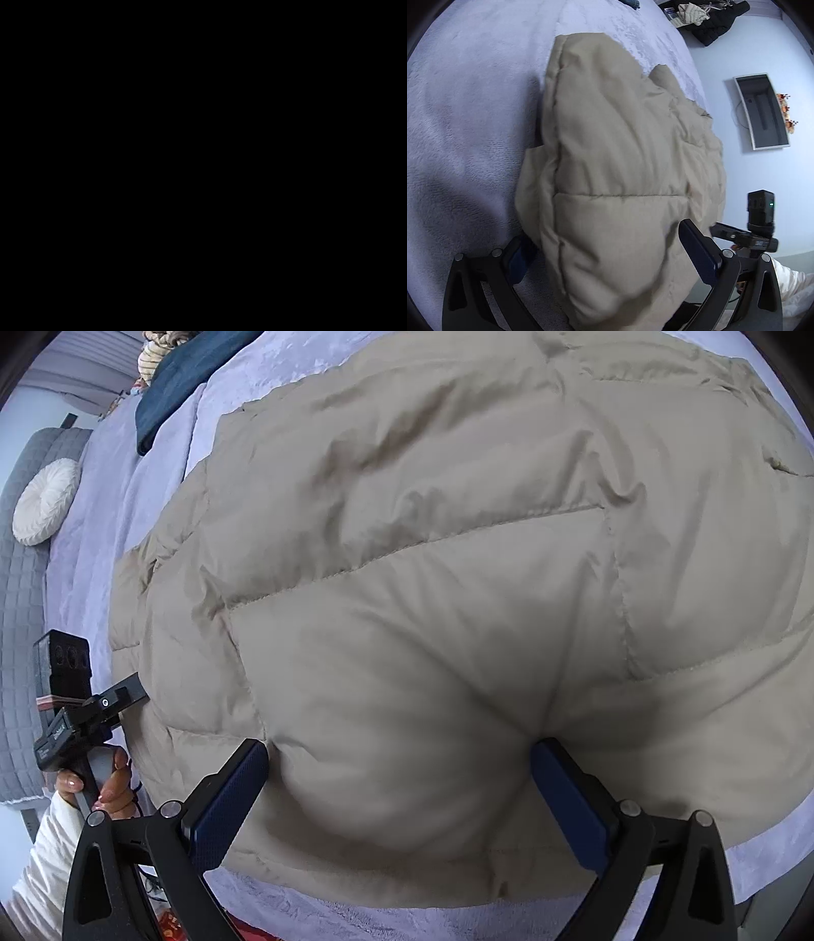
* **real distance pixel x=686, y=85 to pixel x=727, y=265 (centimeters):** 58.9
* **farther from camera (pixel x=532, y=141 vs pixel x=686, y=85):** pixel x=686, y=85
* **estimated depth of pixel x=584, y=181 (centimeters):** 6.1
* **closer to viewer pixel x=644, y=52 vs pixel x=727, y=265:** pixel x=727, y=265
* **less depth (pixel x=544, y=220 vs pixel x=702, y=75):** pixel x=544, y=220
